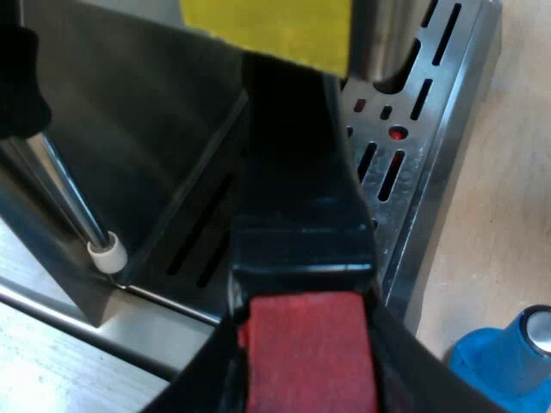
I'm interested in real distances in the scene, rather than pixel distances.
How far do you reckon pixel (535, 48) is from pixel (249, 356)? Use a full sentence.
A straight line from pixel (535, 48) to pixel (249, 356) would be 431 millimetres long.
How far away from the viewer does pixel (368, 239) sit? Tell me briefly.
In camera coordinates, pixel (368, 239) has a depth of 97 millimetres.
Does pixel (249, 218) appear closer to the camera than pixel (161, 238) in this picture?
Yes
